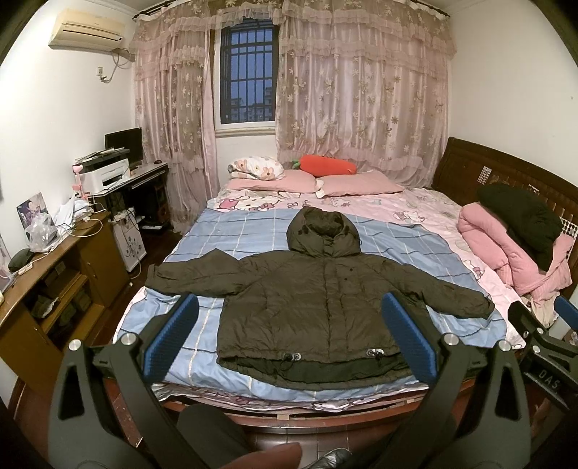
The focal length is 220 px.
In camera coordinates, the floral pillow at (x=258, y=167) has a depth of 159 cm.
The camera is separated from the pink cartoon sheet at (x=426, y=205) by 142 cm.
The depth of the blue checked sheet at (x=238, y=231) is 109 cm.
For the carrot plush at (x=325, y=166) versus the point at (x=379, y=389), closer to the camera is the point at (x=379, y=389).
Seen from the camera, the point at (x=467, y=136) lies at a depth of 141 cm.
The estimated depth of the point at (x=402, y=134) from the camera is 171 cm.
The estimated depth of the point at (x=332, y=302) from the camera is 65 cm.
